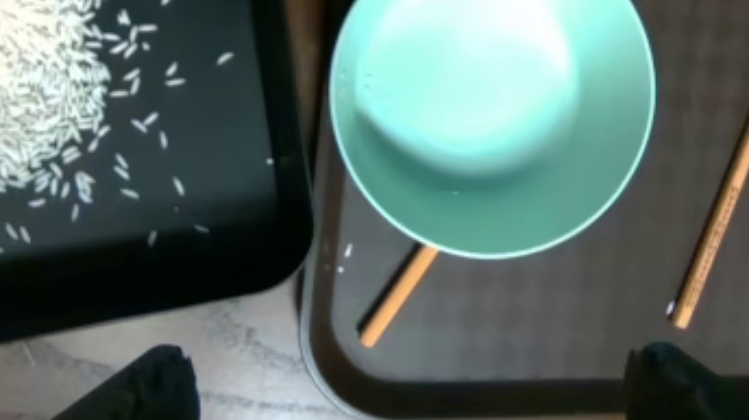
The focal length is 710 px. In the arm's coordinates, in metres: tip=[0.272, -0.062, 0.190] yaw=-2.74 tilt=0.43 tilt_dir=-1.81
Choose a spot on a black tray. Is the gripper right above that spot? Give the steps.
Black tray: pixel (79, 279)
Going straight down, the gripper lands at: (271, 160)
Error right in the image ~ -0.073 m
Error up in the image ~ -0.045 m
Image right, in the arm's axes = (cos(yaw), sin(yaw)) = (cos(-2.74), sin(-2.74)) = (-0.920, -0.391)
Image up, in the arm's axes = (-sin(yaw), cos(yaw)) = (0.391, -0.920)
Move = error right * image right + error up * image up = -0.073 * (-0.920, -0.391) + (-0.045) * (0.391, -0.920) = (0.050, 0.070) m
Target = tip + move = (0.272, -0.062) + (0.050, 0.070) = (0.322, 0.008) m
Distance to move = sqrt(0.050**2 + 0.070**2) = 0.086 m
Lined up (within 0.02 m)? 0.086 >= 0.02, so no
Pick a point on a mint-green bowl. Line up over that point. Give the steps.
Mint-green bowl: pixel (495, 79)
Going straight down, the gripper lands at: (271, 160)
Error right in the image ~ 0.092 m
Error up in the image ~ 0.033 m
Image right, in the arm's axes = (cos(yaw), sin(yaw)) = (cos(-2.74), sin(-2.74)) = (-0.920, -0.391)
Image up, in the arm's axes = (-sin(yaw), cos(yaw)) = (0.391, -0.920)
Move = error right * image right + error up * image up = 0.092 * (-0.920, -0.391) + 0.033 * (0.391, -0.920) = (-0.072, -0.066) m
Target = tip + move = (0.272, -0.062) + (-0.072, -0.066) = (0.200, -0.128) m
Distance to move = sqrt((-0.072)**2 + (-0.066)**2) = 0.098 m
Lined up already (within 0.02 m)? 0.098 >= 0.02, so no
